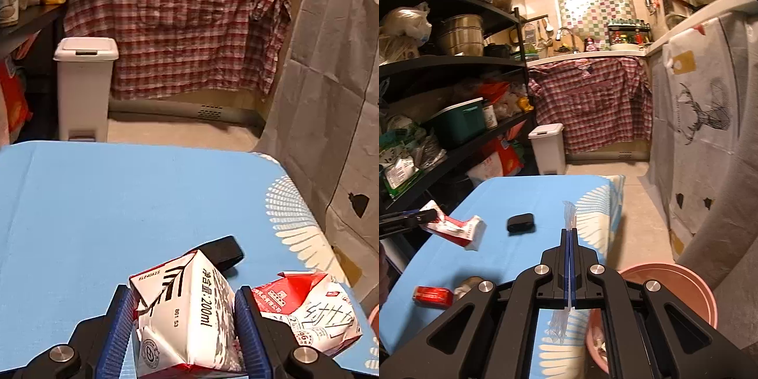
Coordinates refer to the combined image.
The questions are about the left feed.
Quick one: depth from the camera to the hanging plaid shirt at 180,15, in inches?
around 40.3 inches
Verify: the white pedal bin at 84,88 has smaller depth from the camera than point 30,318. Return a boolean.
false
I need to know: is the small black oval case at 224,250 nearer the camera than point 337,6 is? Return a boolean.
true
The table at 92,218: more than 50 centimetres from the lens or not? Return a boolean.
false
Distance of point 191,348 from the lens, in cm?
around 9.2 centimetres
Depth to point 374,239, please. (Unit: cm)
around 64.3 centimetres
